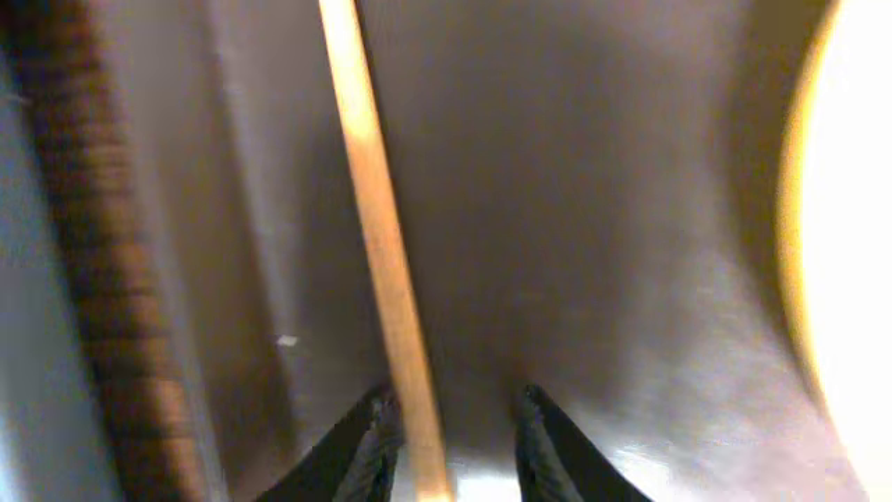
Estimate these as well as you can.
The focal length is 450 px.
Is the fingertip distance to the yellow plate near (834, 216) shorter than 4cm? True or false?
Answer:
false
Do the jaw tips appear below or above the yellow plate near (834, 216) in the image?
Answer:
below
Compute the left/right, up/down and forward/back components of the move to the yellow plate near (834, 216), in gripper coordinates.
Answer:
7.2cm to the right, 4.2cm up, 0.7cm forward
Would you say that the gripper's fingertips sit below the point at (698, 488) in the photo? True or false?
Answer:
false
